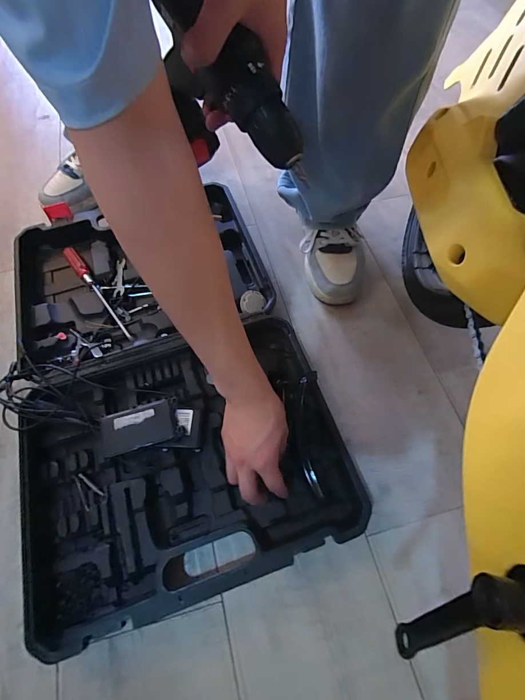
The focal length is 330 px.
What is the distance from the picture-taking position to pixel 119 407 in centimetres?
50.4

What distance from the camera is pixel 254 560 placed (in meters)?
0.386

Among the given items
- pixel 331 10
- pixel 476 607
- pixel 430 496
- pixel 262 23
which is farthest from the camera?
pixel 430 496

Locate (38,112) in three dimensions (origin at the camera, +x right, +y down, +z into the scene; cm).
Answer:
(-58.3, -61.8, 86.3)

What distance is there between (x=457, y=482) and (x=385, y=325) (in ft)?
0.847

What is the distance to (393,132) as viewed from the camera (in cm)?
44.3

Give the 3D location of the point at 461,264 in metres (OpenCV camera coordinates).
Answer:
(0.194, -0.083, 0.323)

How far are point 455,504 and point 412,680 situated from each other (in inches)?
8.02

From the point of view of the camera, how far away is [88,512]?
43.5cm

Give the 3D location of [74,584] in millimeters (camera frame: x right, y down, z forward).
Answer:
(-228, 283, 400)

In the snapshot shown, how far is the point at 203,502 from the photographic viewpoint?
0.449 meters

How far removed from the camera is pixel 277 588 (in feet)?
1.355

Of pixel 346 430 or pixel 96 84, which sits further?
pixel 346 430

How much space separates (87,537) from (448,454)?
501 mm

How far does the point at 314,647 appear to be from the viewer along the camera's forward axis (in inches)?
15.30

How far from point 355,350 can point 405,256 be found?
20.5 centimetres

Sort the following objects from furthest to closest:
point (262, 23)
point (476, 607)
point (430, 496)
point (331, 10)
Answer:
point (430, 496), point (331, 10), point (262, 23), point (476, 607)

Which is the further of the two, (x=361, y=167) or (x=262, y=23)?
(x=361, y=167)

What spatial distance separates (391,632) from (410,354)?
14.75 inches

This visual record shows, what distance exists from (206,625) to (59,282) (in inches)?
23.81

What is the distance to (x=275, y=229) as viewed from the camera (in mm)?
672

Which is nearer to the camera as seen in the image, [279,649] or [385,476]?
[279,649]

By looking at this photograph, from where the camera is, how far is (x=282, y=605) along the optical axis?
40.6 centimetres
